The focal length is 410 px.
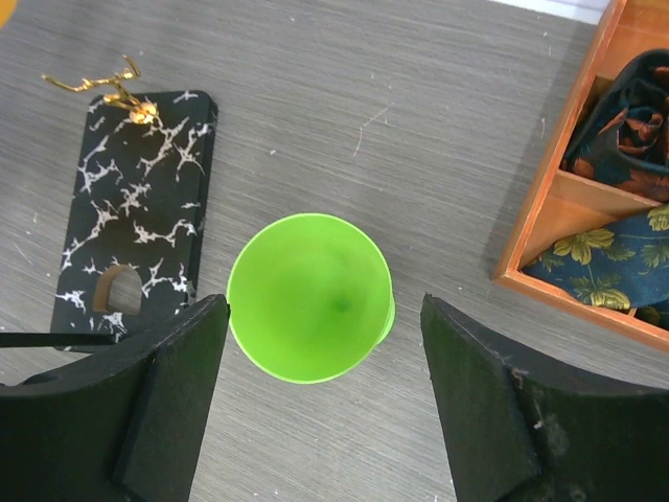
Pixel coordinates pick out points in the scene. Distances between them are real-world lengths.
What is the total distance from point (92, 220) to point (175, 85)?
0.165 m

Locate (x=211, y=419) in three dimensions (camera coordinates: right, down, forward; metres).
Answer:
(-0.105, 0.147, 0.366)

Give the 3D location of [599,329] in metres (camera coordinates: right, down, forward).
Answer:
(0.214, 0.059, 0.322)

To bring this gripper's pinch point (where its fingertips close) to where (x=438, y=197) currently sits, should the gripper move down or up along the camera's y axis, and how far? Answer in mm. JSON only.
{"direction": "up", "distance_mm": 70}

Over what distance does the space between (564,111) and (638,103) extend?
0.052 m

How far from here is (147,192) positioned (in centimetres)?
39.5

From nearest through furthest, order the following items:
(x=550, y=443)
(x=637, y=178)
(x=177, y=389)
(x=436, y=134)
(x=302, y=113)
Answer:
(x=550, y=443) → (x=177, y=389) → (x=637, y=178) → (x=436, y=134) → (x=302, y=113)

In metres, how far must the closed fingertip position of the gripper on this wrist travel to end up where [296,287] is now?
0.081

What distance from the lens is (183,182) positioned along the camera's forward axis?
1.280ft

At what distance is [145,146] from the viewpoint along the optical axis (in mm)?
404

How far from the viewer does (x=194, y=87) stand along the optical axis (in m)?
0.428

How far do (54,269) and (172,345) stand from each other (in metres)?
0.407

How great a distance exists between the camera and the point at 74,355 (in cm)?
39.9

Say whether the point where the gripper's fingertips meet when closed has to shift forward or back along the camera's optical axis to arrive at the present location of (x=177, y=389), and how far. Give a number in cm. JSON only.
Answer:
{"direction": "back", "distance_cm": 4.7}

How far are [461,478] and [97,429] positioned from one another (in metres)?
0.088

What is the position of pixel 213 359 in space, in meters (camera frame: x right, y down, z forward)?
(-0.038, 0.034, 0.134)

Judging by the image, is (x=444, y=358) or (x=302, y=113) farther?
(x=302, y=113)

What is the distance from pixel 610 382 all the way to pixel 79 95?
54.3 cm

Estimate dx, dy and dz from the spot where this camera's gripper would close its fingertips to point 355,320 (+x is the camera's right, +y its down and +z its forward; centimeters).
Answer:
(1.6, 1.6, 6.5)

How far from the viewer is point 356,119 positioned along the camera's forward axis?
1.276 feet

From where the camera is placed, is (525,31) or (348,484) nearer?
(348,484)

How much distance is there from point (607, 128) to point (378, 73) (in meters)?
0.202

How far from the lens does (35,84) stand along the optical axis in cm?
47.0

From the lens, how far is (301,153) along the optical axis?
0.394 m

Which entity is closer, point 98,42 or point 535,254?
point 535,254

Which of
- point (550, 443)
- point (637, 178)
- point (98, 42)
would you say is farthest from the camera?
point (98, 42)

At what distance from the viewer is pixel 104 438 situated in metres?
0.070
